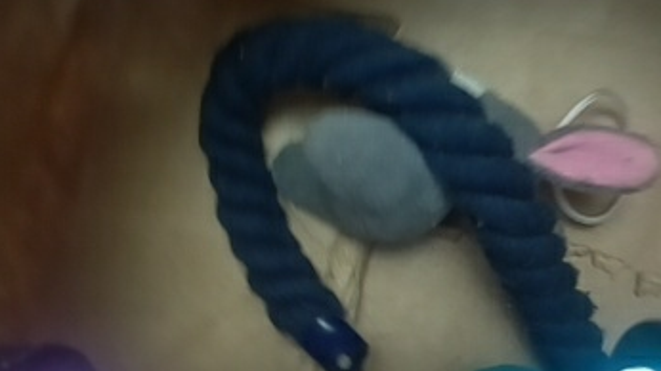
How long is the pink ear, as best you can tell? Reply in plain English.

I'd put the pink ear at 0.028 m.

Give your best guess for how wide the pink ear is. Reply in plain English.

roughly 0.013 m

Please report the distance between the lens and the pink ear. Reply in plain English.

Maybe 0.140 m.

